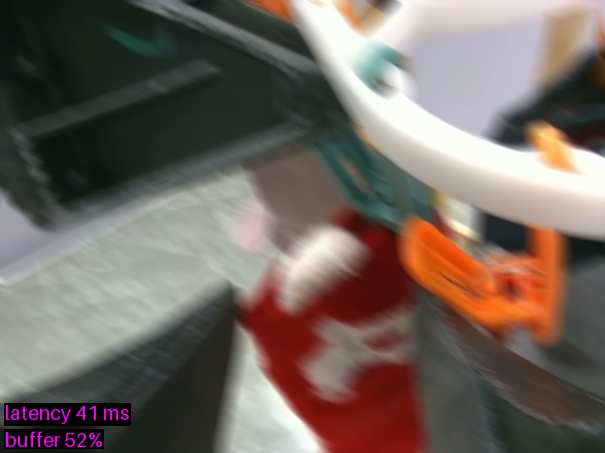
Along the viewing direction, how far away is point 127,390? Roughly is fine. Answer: 8 centimeters
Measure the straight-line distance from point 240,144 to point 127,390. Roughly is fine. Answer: 7 centimeters
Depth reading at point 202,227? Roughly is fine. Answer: 72 centimeters
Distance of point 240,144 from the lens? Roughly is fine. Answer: 14 centimeters
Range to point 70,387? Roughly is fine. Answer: 8 centimeters
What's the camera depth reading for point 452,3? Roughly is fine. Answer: 13 centimeters
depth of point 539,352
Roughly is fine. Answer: 15 centimeters
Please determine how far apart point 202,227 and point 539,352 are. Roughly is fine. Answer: 60 centimeters
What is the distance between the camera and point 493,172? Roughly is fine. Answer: 10 centimeters
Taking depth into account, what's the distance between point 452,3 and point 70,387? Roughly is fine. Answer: 11 centimeters
